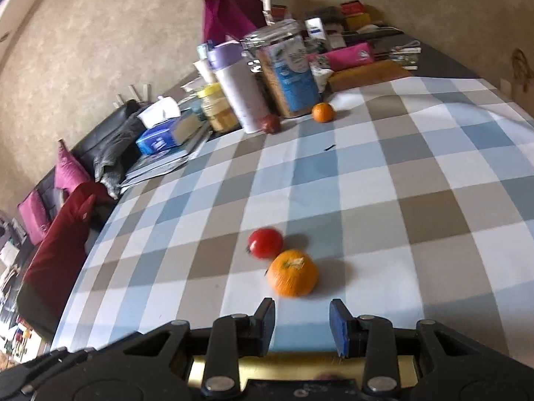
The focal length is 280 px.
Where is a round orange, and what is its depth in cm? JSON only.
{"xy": [292, 274], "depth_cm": 22.5}
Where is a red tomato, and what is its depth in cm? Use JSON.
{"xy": [265, 242], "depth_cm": 27.2}
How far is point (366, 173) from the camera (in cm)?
32.7
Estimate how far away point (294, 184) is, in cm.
35.9
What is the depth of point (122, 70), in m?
1.329
